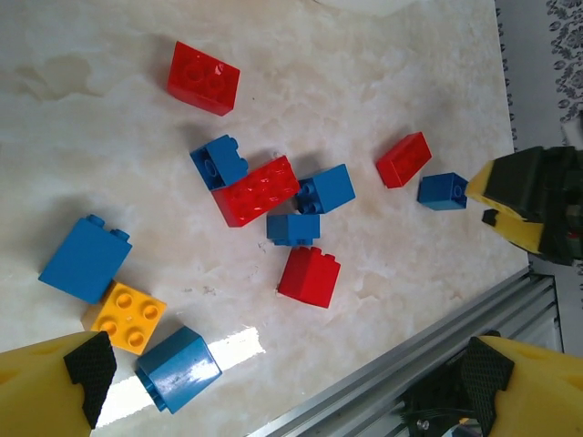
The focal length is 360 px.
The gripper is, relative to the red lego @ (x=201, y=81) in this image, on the right.
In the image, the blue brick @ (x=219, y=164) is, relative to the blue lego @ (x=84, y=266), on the right.
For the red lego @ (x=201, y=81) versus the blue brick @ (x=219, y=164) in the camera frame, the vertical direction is up.
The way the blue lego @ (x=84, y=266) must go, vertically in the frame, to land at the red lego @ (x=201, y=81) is up.
